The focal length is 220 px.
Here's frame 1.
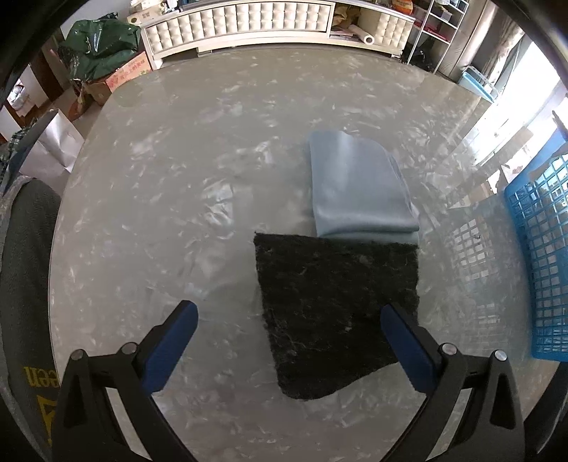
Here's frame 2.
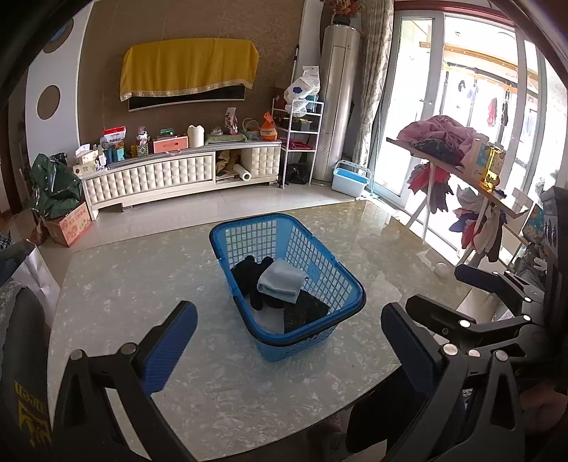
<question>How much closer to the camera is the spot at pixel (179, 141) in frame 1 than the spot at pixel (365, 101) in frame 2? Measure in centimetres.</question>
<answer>155.1 centimetres.</answer>
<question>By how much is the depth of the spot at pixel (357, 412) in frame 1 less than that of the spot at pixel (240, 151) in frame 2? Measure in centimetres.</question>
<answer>181.0 centimetres.</answer>
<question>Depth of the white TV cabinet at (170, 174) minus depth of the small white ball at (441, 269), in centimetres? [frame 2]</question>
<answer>88.0 centimetres.</answer>
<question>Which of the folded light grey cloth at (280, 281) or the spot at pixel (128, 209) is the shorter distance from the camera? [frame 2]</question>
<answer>The folded light grey cloth at (280, 281).</answer>
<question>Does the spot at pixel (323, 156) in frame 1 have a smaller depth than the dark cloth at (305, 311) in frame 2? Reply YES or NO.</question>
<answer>YES.</answer>
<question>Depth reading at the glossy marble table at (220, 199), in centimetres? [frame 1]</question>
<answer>13.2 centimetres.</answer>
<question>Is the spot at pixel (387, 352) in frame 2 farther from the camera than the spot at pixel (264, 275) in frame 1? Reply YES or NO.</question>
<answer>YES.</answer>
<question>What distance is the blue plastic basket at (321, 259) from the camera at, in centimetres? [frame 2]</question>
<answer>38.1 centimetres.</answer>
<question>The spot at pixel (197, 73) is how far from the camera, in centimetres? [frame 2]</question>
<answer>124.4 centimetres.</answer>
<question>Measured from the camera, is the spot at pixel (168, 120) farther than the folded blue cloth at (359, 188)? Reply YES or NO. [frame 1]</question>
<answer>YES.</answer>
